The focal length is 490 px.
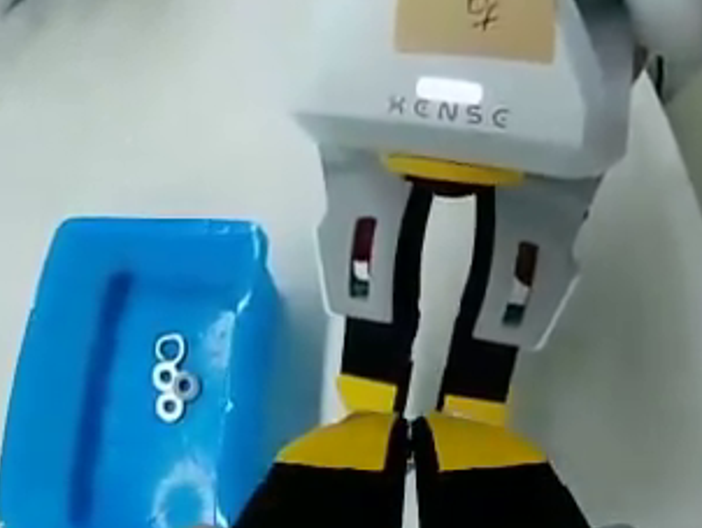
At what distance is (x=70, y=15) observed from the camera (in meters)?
0.436

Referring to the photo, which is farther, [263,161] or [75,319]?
[263,161]

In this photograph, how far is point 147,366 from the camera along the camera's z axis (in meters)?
0.246

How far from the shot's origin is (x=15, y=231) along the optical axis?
0.987 feet

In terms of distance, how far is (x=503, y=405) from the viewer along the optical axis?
155 millimetres

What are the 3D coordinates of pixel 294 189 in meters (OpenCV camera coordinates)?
(-0.035, -0.044, 0.292)

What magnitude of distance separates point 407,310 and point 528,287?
0.041 m

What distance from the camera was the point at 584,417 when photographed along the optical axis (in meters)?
0.212

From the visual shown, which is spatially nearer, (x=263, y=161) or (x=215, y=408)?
(x=215, y=408)

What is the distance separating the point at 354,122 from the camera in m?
0.078

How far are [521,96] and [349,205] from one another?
0.088 metres

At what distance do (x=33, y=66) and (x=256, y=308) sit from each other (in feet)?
1.307

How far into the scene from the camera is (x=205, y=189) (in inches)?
11.75

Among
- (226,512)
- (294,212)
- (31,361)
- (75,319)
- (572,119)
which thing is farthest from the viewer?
(294,212)

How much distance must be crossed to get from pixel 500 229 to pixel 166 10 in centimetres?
42.1

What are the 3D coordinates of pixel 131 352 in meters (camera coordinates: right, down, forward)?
(-0.121, 0.051, 0.250)

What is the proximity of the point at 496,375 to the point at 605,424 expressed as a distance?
0.103 metres

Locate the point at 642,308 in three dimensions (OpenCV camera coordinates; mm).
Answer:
(156, 29, 232)

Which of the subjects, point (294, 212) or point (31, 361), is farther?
point (294, 212)

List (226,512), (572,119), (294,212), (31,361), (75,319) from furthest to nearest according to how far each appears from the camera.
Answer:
1. (294,212)
2. (75,319)
3. (31,361)
4. (226,512)
5. (572,119)

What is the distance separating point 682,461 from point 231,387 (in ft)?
0.705

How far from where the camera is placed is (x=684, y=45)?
0.066m

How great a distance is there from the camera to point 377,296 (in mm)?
158
